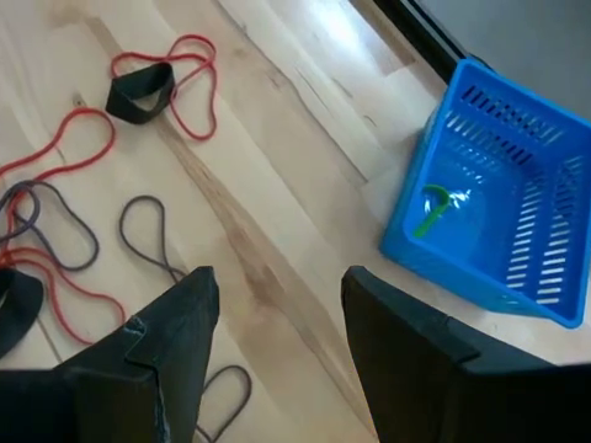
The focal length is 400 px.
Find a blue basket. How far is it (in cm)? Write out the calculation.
Pixel: (496, 196)
Edges: (466, 300), (562, 108)
Span in the image = √((562 - 466)² + (300 - 108)²) = 215 px
True span ≈ 14.9 cm
Distance from the camera = focal length · true span / span in the image = 400 · 14.9 / 215 = 27.7 cm
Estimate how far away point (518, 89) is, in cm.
27.2
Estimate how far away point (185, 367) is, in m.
0.07
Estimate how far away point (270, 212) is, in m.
0.27
